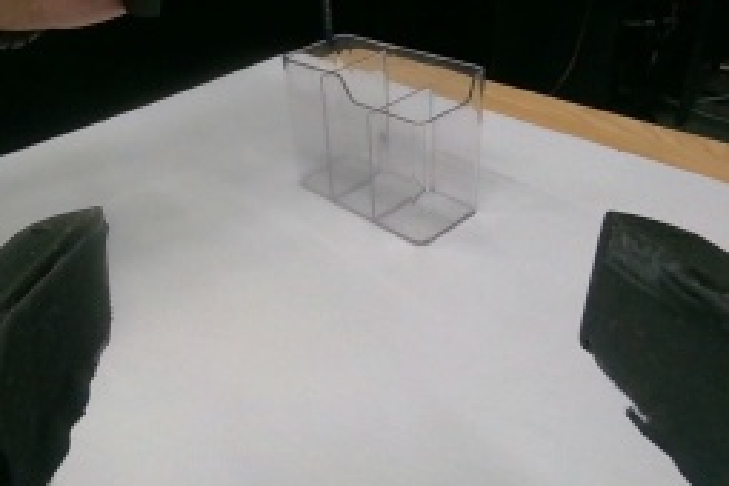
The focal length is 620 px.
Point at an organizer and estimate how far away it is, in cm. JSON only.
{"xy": [387, 138], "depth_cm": 37.4}
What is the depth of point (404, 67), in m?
0.41
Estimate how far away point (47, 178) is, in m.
0.54
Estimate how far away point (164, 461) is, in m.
0.28
